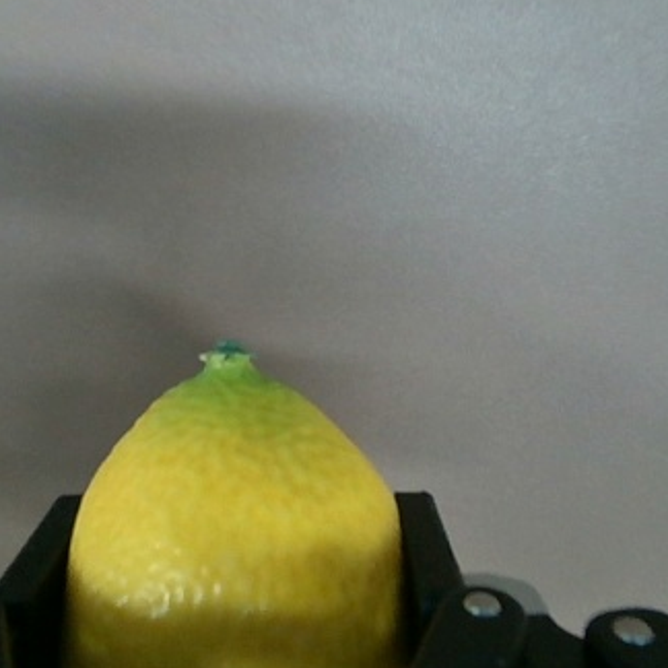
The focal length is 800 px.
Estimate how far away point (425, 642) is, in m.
0.105
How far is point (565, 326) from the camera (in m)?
0.243
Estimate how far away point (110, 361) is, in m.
0.246
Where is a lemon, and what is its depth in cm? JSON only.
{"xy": [236, 551], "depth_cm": 11.5}
